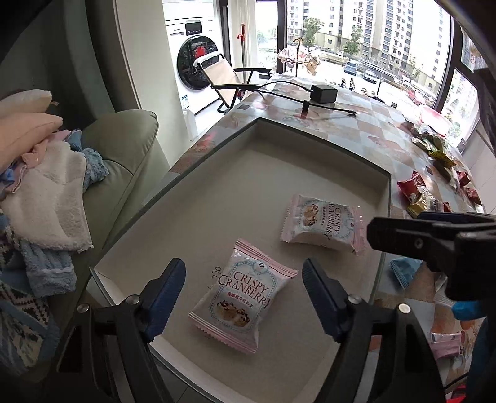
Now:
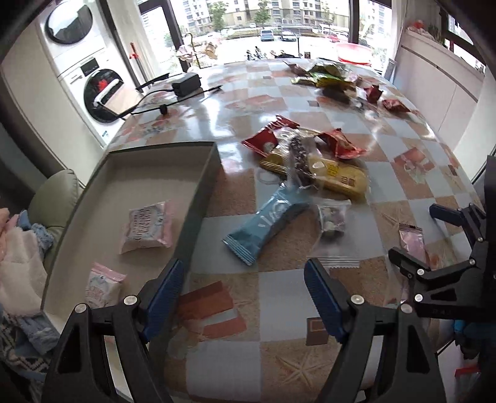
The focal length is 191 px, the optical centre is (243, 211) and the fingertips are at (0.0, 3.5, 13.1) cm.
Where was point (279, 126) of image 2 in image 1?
[419, 183]
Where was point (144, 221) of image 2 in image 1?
[334, 219]
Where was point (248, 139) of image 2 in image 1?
[400, 182]
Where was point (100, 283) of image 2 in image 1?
[260, 272]
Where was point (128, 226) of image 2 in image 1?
[308, 214]
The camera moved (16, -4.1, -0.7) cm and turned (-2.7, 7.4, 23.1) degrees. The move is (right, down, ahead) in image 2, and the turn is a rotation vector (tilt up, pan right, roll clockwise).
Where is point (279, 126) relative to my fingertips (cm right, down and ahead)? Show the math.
Match in image 1: (419, 183)
Lens distortion: too large to triangulate
Depth ≈ 23.7 cm
Right of the camera ≈ 4.8 cm
Down from the camera ≈ -11.5 cm
From the fingertips = (right, down, depth) - fingertips = (4.8, -11.5, 23.7) - (0.0, 3.5, 13.1) = (4.8, -15.0, 10.6) cm
If I closed now, would that point be between the fingertips? no
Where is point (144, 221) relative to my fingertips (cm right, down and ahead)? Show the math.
Match in image 1: (334, 219)
Lens distortion: too large to triangulate
Depth ≈ 18.0 cm
Right of the camera ≈ -10.3 cm
Down from the camera ≈ 1.0 cm
From the fingertips = (right, down, depth) - fingertips = (-10.3, 1.0, 18.0) - (0.0, 3.5, 13.1) = (-10.3, -2.5, 4.9) cm
If I closed now, would that point be between the fingertips? no
